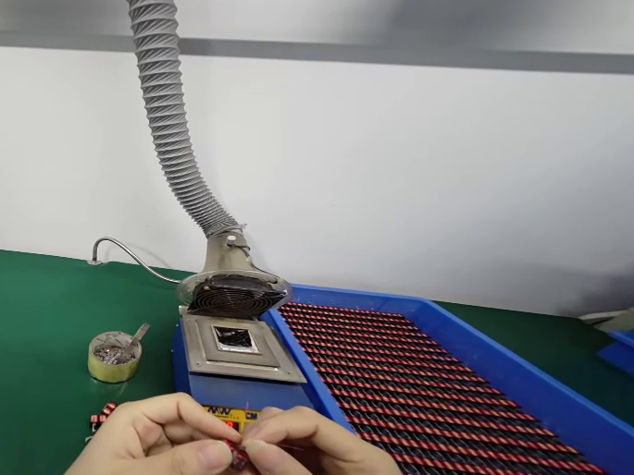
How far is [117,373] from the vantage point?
0.341 meters

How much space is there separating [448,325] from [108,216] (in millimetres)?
783

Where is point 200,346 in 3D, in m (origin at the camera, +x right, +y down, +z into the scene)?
(-0.129, 0.199, 0.383)

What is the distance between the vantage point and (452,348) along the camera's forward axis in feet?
2.619

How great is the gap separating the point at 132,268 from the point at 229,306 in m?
0.386

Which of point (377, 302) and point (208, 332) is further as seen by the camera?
point (377, 302)

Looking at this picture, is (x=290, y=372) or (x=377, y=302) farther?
(x=377, y=302)

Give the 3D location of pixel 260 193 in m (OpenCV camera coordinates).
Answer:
(-0.108, -0.139, 0.752)

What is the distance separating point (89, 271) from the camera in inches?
24.87

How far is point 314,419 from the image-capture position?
16.7cm

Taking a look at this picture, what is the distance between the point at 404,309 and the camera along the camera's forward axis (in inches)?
34.66

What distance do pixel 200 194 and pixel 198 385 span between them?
432 millimetres

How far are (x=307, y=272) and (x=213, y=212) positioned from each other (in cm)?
39.9

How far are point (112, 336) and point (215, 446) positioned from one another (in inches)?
14.33

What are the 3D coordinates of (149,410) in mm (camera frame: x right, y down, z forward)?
(-78, 133, 143)

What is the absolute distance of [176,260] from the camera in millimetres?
761

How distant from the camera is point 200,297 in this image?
1.454 feet

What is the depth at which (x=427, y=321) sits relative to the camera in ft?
2.807

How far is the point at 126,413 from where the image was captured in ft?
0.444

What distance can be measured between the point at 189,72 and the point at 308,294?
65.8cm
